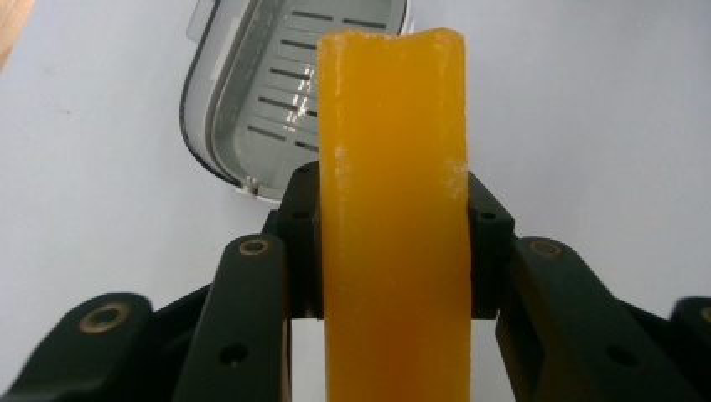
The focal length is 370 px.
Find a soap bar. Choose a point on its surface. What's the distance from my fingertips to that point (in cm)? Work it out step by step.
Where the fingertips would meet: at (371, 185), depth ~ 10.8 cm
Soap bar: at (393, 168), depth ~ 8.0 cm
Ahead = object depth - fingertip depth = 8.0 - 10.8 = -2.8 cm
Right of the fingertips ~ 0.4 cm
Down from the fingertips ~ -0.3 cm
Distance = sqrt(ahead**2 + right**2 + down**2) = sqrt((-2.8)**2 + 0.4**2 + (-0.3)**2) = 2.8 cm
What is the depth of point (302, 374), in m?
0.21
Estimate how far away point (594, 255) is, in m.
0.20
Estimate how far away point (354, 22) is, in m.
0.19
